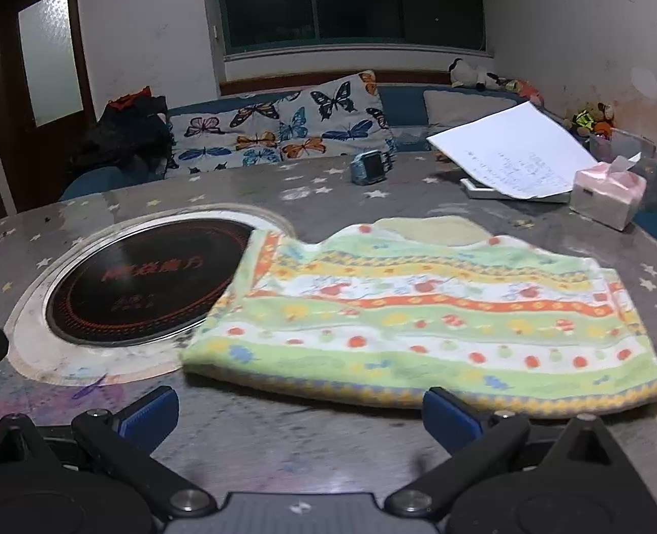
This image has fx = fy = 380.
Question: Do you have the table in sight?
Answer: yes

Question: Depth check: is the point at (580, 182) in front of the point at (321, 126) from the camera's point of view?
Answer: yes

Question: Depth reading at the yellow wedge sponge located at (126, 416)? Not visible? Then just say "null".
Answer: null

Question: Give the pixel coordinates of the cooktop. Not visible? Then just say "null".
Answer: (138, 286)

